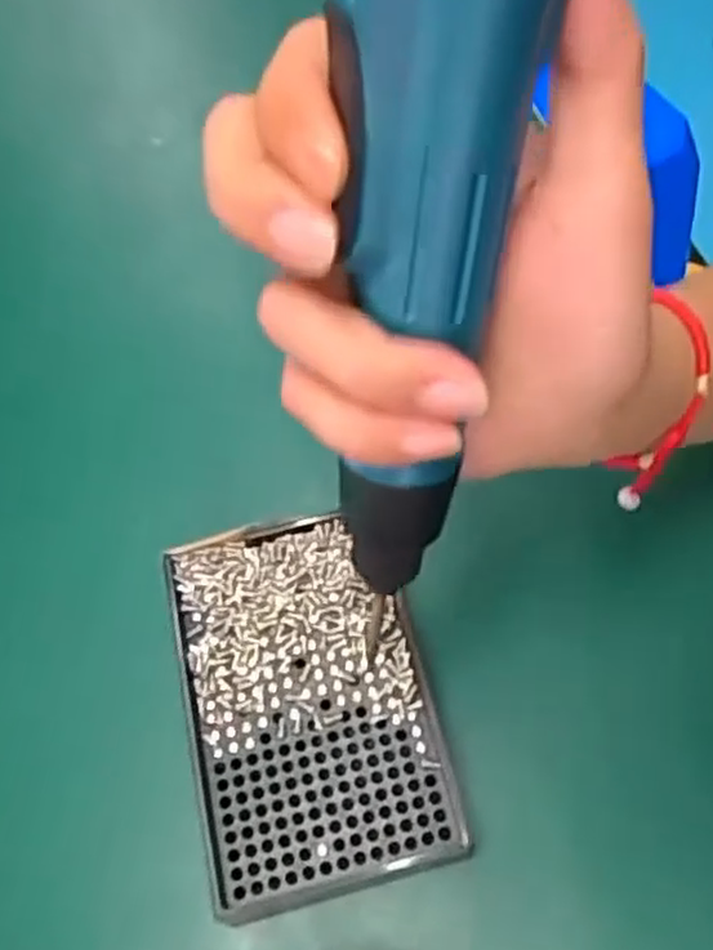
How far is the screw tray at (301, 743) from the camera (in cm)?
33.5
